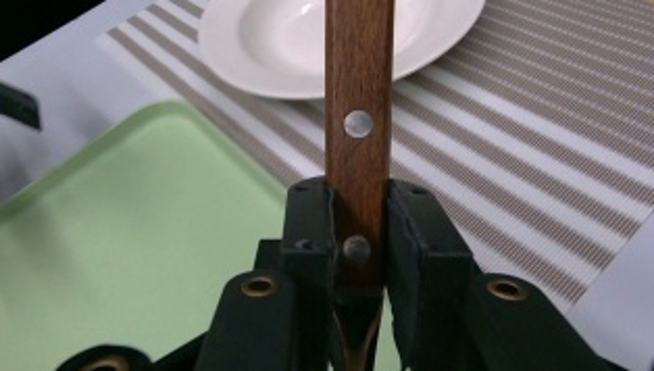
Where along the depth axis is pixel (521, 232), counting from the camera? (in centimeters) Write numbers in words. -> twenty-four centimetres
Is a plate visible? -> yes
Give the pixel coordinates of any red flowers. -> not found
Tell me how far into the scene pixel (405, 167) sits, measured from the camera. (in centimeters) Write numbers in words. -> twenty-seven centimetres
